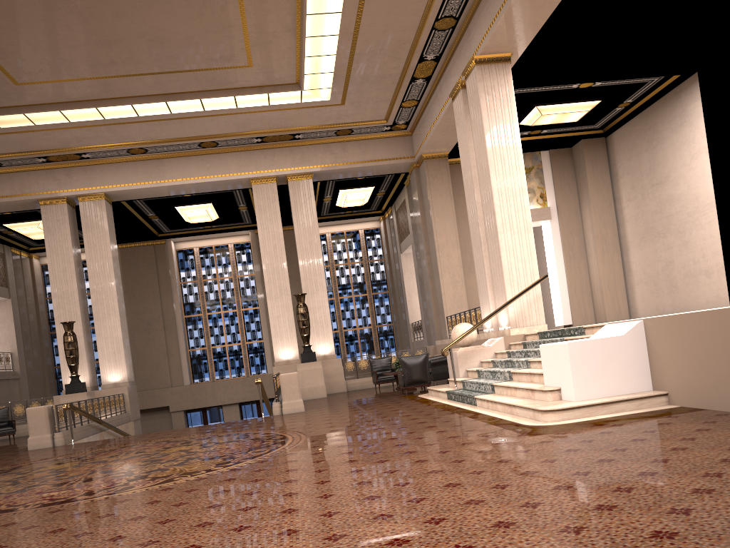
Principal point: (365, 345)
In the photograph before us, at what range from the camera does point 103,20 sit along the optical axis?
11.1 metres

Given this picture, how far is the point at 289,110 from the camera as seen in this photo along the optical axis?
15850 mm

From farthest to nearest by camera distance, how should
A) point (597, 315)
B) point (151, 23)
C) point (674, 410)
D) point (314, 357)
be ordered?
1. point (597, 315)
2. point (314, 357)
3. point (151, 23)
4. point (674, 410)

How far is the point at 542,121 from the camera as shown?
53.0 feet

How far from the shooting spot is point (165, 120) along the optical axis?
607 inches

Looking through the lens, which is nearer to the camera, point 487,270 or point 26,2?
point 26,2

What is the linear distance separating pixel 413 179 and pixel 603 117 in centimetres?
543

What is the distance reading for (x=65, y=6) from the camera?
10572 mm

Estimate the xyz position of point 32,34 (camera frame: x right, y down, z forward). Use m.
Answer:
(-5.96, -5.58, 11.26)

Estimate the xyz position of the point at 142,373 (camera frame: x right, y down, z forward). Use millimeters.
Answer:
(-8457, 1041, 23919)

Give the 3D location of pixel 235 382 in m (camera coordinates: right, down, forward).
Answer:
(-4.94, 1.37, 23.96)

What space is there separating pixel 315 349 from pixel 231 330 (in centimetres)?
805

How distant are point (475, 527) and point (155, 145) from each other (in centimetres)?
1606

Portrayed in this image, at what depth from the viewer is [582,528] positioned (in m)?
3.08

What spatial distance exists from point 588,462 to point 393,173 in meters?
15.9

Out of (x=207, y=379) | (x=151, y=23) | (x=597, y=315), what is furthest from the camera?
(x=207, y=379)

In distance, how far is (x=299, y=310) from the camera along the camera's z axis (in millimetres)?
16571

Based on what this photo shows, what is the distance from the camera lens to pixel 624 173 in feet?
58.2

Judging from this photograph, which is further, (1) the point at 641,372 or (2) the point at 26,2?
(2) the point at 26,2

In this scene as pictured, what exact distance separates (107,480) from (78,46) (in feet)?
29.8

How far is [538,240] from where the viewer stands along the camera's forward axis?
2422 centimetres

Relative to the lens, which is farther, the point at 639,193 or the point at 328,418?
the point at 639,193

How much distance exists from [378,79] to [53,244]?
9.86 meters
